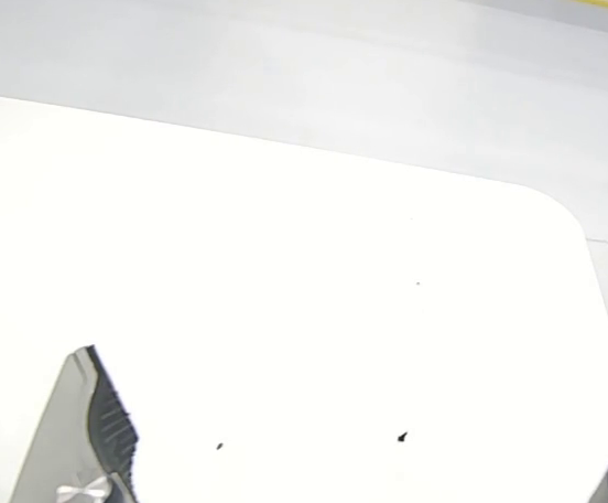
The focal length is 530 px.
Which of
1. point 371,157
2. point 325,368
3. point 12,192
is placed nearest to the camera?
point 325,368

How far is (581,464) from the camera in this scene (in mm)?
255

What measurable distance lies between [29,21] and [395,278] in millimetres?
1989

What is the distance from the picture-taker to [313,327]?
12.34 inches

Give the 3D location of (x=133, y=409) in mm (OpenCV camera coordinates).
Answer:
(-89, 81, 271)

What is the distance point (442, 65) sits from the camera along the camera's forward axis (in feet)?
6.27

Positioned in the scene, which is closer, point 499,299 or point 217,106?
point 499,299

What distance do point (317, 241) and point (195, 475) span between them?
17.3cm

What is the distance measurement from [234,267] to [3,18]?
1984 millimetres

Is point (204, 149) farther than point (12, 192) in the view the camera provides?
Yes

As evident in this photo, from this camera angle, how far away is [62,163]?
402mm

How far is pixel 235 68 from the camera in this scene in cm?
179.1

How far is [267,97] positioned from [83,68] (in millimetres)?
546

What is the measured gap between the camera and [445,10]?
2.23 m

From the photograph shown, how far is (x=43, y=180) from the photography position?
1.276ft

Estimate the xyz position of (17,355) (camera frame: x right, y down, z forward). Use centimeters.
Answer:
(-15.2, 5.6, 29.0)

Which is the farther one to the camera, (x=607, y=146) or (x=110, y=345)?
(x=607, y=146)

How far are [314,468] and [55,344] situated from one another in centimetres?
15.4

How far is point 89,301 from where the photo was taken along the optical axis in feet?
1.04

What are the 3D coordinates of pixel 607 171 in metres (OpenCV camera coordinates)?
(0.921, -0.255, 1.562)

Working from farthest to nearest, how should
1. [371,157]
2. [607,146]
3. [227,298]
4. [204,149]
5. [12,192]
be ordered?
1. [607,146]
2. [371,157]
3. [204,149]
4. [12,192]
5. [227,298]

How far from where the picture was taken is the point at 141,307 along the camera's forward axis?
12.50 inches

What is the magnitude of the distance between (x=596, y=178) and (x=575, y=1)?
1.37 metres
